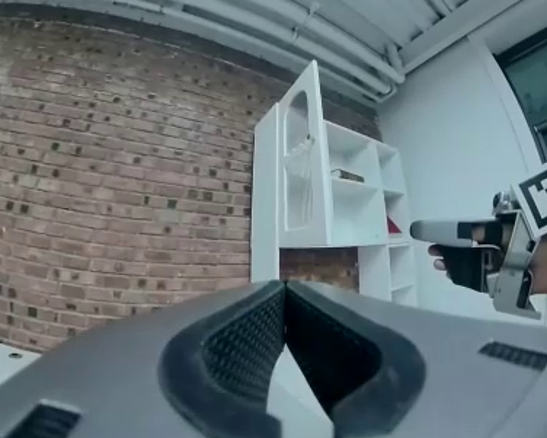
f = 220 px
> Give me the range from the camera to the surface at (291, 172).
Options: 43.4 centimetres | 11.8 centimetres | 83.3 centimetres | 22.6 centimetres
83.3 centimetres
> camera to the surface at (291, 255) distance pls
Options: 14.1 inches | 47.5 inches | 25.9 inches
47.5 inches
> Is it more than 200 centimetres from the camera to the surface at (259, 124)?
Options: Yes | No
No
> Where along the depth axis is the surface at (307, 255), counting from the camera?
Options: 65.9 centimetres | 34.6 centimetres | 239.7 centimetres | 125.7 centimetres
125.7 centimetres
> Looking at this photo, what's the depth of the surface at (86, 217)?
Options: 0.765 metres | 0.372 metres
0.765 metres
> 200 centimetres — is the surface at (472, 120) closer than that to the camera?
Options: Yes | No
Yes
